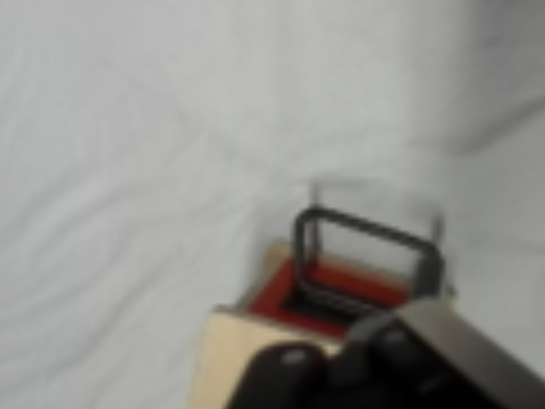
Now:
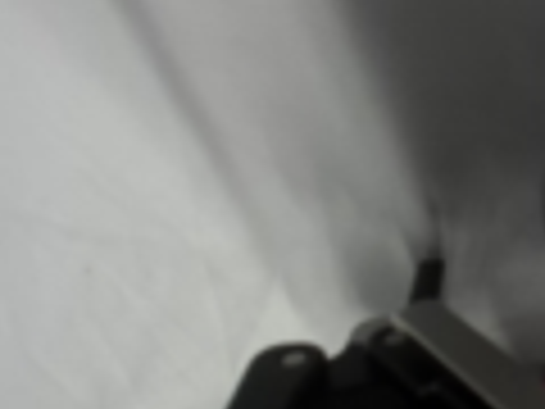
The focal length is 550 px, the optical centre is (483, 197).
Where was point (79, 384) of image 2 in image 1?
[85, 150]
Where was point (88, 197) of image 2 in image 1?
[145, 68]
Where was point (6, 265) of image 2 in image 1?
[88, 82]
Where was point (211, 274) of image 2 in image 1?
[179, 119]
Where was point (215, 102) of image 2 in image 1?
[217, 52]
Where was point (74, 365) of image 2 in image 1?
[89, 140]
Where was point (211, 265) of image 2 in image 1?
[181, 115]
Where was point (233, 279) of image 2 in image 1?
[188, 124]
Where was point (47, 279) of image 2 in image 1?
[103, 95]
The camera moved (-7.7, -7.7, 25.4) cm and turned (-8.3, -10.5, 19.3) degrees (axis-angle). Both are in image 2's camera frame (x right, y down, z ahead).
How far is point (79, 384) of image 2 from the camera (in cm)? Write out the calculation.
Same point in image 1: (85, 150)
Lens distortion: small
With the camera's turn undone = (85, 150) rotated by (8.3, 10.5, -19.3) degrees = (212, 185)
Disparity in y = 185 − 384 = -199 px
Pixels from centre = 185 − 197 = -12 px
Depth = (focal length × move down − pixels from centre × move ahead) / disparity = (550 × (-7.7) − (-12) × 25.4) / (-199) = (-4235 − (-304.8)) / (-199) = -3930.2 / (-199) = 19.7 cm
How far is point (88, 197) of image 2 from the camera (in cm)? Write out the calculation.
Same point in image 1: (145, 68)
Lens distortion: small
With the camera's turn undone = (145, 68) rotated by (8.3, 10.5, -19.3) degrees = (229, 96)
Disparity in x = 229 − 88 = 141 px
Pixels from centre = 229 − 483 = -254 px
Depth = (focal length × move right − pixels from centre × move ahead) / disparity = (550 × (-7.7) − (-254) × 25.4) / 141 = (-4235 − (-6451.6)) / 141 = 2216.6 / 141 = 15.7 cm
